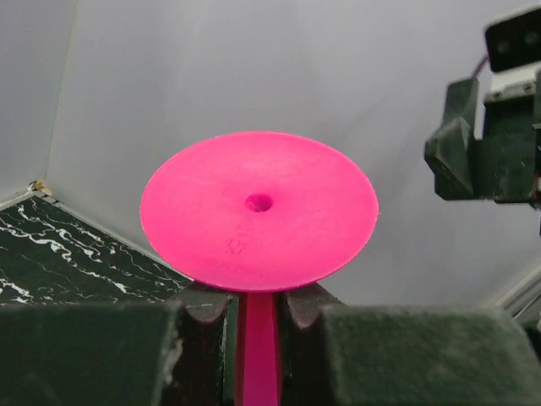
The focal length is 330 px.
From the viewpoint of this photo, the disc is 0.105 m away.
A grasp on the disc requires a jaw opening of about 0.073 m.
